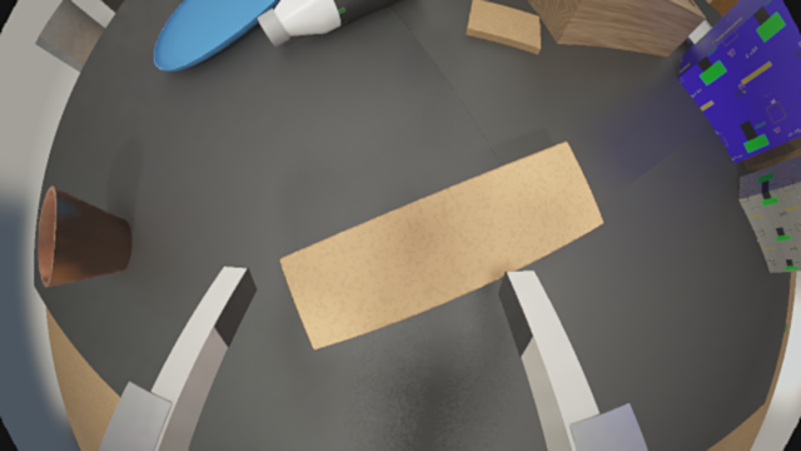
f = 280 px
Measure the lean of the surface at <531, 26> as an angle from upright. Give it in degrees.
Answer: 90°
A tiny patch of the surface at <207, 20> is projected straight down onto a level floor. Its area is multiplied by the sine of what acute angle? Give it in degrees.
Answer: 90°
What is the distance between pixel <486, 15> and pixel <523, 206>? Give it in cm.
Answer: 15.9 centimeters
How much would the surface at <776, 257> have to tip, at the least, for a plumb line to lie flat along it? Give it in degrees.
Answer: 0°
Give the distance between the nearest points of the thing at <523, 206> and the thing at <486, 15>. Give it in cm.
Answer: 9.0 centimeters
